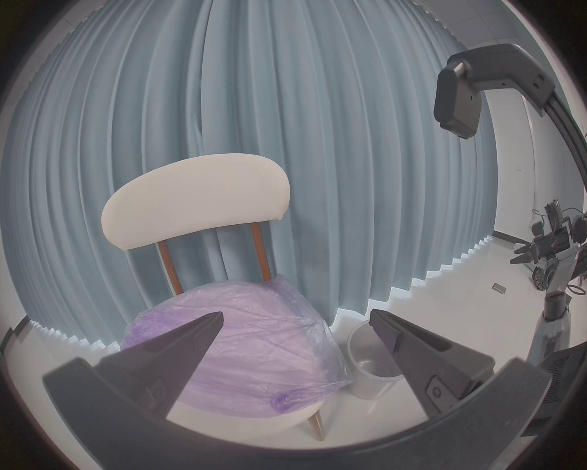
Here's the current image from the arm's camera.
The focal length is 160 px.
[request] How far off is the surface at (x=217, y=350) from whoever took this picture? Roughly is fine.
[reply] 21 cm
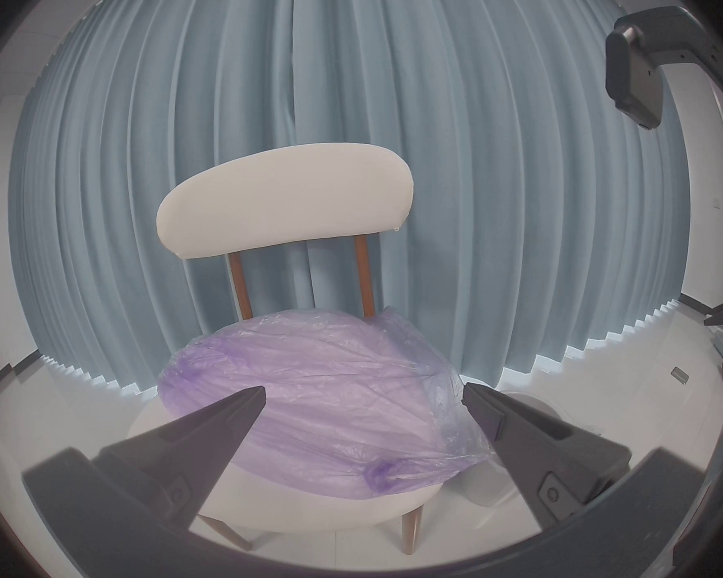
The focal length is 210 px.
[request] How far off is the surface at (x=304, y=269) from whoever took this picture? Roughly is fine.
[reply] 51 cm
